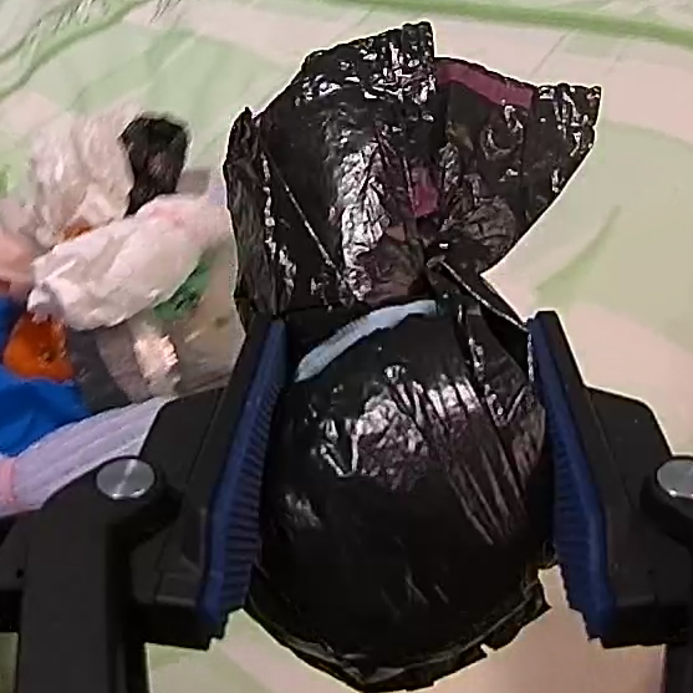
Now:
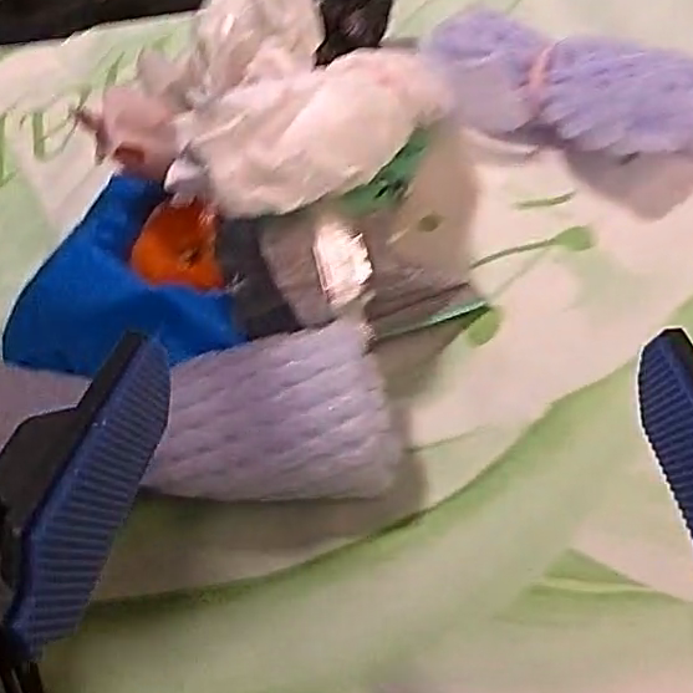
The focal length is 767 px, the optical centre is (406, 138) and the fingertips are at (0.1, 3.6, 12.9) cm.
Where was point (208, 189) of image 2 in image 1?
[58, 311]
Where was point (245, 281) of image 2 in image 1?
[89, 373]
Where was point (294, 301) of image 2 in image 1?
[124, 385]
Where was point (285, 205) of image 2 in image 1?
[112, 320]
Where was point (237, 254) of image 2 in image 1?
[81, 354]
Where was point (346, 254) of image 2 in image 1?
[158, 350]
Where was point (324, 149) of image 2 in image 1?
[136, 281]
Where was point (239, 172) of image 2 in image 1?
[80, 300]
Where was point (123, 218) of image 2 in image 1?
out of view
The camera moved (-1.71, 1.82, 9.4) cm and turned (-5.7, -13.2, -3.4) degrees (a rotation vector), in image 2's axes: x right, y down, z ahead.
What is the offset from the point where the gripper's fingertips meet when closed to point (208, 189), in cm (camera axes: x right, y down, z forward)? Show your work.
Match in image 1: (58, 311)
Lens distortion: too large to triangulate
Depth ≈ 21.2 cm
Right of the camera ≈ -5.6 cm
Down from the camera ≈ 1.5 cm
Offset = (right, down, depth) - fingertips = (-5.6, 1.5, 21.2) - (0.1, 3.6, 12.9) = (-5.7, -2.1, 8.3) cm
Would the fingertips close on that exact spot? no
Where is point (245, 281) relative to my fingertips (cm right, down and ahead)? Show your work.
Match in image 1: (89, 373)
Lens distortion: too large to triangulate
Depth ≈ 23.1 cm
Right of the camera ≈ -5.0 cm
Down from the camera ≈ 4.5 cm
Offset = (right, down, depth) - fingertips = (-5.0, 4.5, 23.1) - (0.1, 3.6, 12.9) = (-5.1, 0.9, 10.2) cm
Would the fingertips close on that exact spot? no
